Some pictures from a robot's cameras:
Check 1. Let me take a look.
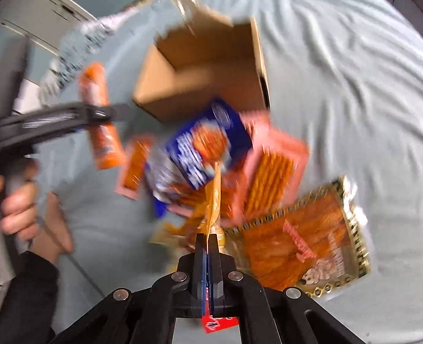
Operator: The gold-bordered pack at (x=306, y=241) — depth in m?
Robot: 0.167 metres.
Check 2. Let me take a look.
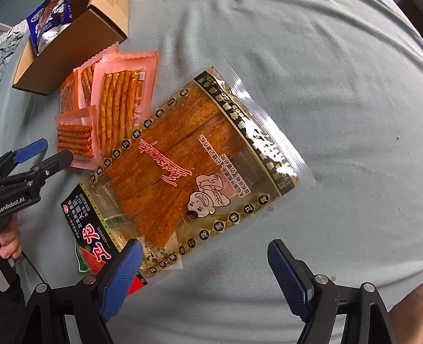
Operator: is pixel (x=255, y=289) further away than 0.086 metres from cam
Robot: Yes.
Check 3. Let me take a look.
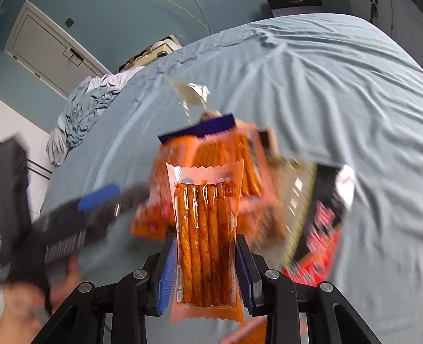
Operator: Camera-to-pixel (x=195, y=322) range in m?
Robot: 0.199 metres.
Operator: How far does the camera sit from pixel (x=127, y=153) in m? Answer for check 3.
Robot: 0.454 metres.
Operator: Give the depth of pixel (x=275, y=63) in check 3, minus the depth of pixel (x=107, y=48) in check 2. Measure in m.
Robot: 0.180 metres.
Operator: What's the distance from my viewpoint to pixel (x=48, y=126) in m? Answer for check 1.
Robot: 0.120 metres.
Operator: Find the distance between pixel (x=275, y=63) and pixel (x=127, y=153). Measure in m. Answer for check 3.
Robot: 0.432 metres.
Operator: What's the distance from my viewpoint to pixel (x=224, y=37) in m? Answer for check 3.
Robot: 0.567 metres.
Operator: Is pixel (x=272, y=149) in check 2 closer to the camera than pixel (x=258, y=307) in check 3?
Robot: No.
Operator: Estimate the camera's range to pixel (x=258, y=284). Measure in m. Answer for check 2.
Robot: 0.174 metres.
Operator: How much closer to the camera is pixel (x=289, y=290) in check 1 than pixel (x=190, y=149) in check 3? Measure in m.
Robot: 0.150 metres.
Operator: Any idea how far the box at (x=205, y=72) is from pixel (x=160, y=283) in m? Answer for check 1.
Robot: 0.342 metres.
